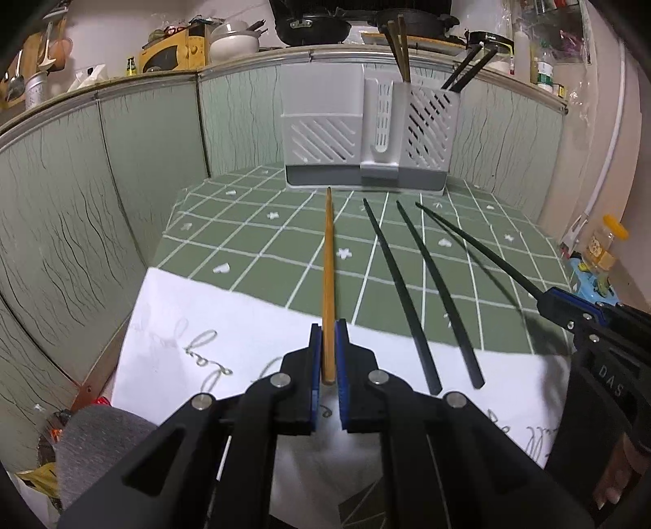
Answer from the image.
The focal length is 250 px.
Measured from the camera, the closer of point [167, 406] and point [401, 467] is point [401, 467].
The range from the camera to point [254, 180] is 0.375 m.
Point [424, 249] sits 0.225 m from the camera.
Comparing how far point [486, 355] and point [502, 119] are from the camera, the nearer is point [486, 355].
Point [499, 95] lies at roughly 0.476 m from the camera.
